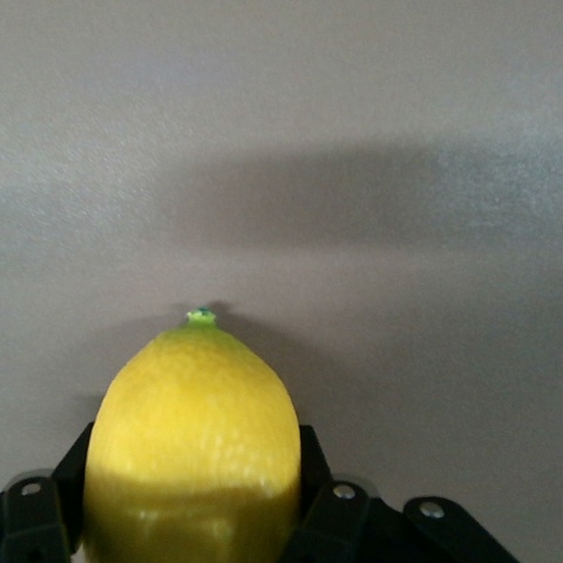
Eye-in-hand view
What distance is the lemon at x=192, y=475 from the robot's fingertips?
6.7 cm
